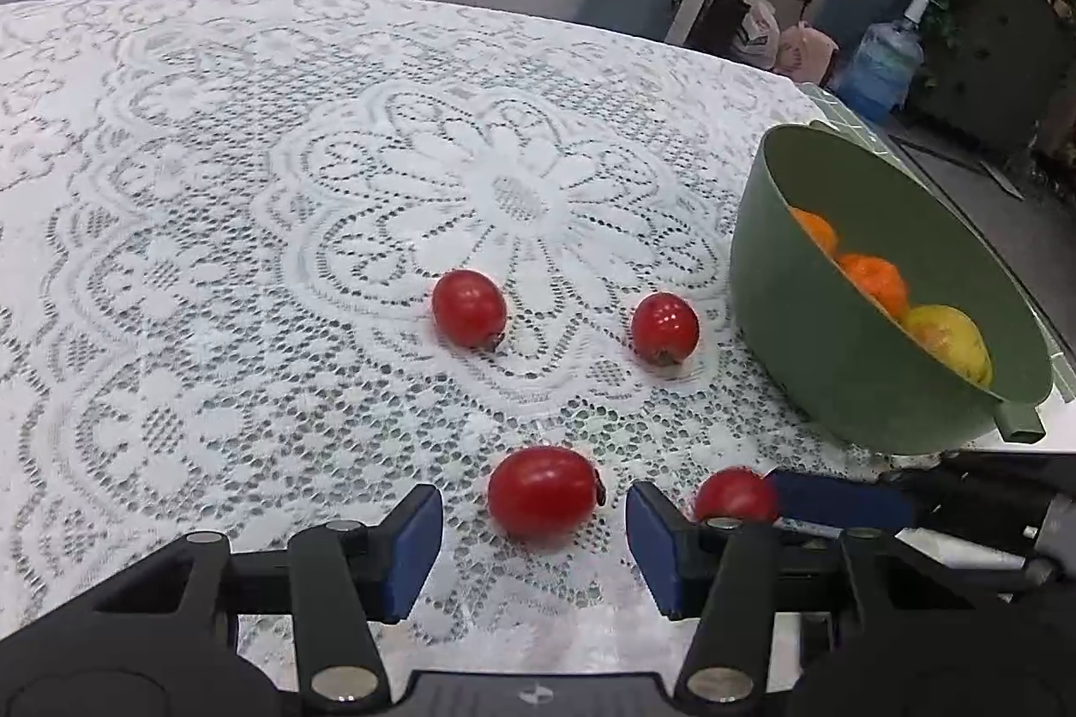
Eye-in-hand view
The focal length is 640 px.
After the wrist spins the camera half a turn around its viewing axis, where would the small red fruit at (x=662, y=324) be relative to the red cherry tomato at (x=467, y=301): left or right? Answer in JSON.
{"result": "left"}
If the small red fruit at (x=662, y=324) is nudged a bit to the left in the camera view, does the horizontal gap between it and the red cherry tomato at (x=467, y=301) shrink? Answer in JSON.
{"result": "yes"}
